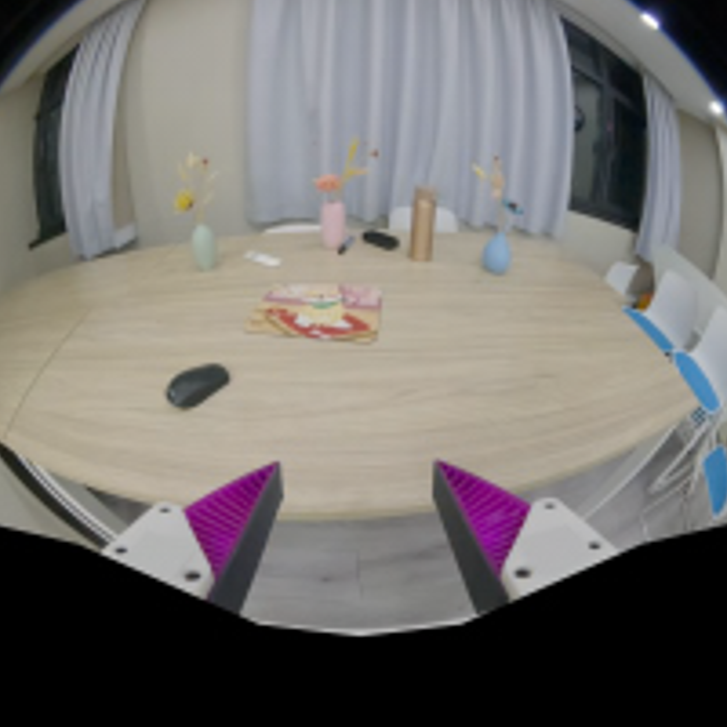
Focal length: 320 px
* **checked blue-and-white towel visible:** N
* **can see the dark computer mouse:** Y
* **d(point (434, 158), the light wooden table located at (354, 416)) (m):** 1.368
